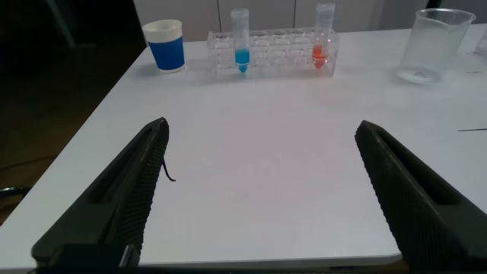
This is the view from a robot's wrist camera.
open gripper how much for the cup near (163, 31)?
63 millimeters
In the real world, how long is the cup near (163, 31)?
106 millimeters
